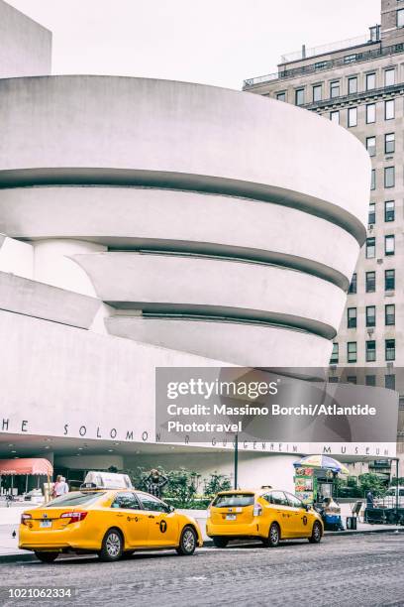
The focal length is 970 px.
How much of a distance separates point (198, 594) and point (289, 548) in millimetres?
10621

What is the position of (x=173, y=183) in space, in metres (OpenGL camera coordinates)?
(-1.38, 5.84, -47.31)

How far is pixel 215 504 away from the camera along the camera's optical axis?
79.8 ft

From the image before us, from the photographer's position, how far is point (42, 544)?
58.2 feet

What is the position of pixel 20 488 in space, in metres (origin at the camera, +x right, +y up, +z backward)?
(-8.70, -8.84, -46.25)

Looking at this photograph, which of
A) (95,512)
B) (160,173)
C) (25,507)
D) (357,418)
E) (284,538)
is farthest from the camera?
(357,418)

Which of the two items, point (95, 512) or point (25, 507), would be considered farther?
point (25, 507)

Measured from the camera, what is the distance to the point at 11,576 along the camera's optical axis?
15406 mm

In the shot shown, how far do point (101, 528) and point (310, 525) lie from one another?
30.5 feet

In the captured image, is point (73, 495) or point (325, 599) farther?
point (73, 495)

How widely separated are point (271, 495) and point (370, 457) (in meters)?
40.7

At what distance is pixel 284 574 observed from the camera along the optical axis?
52.5ft

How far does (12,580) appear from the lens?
14695mm

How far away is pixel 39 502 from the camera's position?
36.8m

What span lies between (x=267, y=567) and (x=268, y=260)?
112ft

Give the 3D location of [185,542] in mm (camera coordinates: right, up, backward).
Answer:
(-350, -5101, -20688)

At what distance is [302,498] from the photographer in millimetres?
35656

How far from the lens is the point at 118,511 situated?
18.6 m

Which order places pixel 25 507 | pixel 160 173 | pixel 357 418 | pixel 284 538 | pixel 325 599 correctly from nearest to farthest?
pixel 325 599 → pixel 284 538 → pixel 25 507 → pixel 160 173 → pixel 357 418

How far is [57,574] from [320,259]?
38.8 m

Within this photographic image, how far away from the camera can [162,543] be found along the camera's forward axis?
64.8 feet

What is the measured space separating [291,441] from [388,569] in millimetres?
36911

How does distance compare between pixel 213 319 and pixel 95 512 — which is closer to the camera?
pixel 95 512
